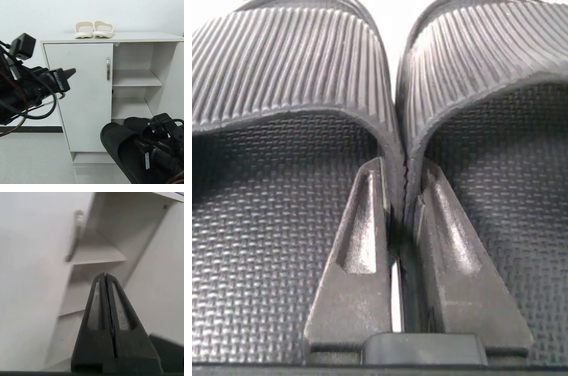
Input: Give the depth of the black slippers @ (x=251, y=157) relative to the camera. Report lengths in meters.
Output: 0.138
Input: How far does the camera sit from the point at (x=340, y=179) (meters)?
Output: 0.132
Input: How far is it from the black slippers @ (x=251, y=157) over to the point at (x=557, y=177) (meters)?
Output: 0.121
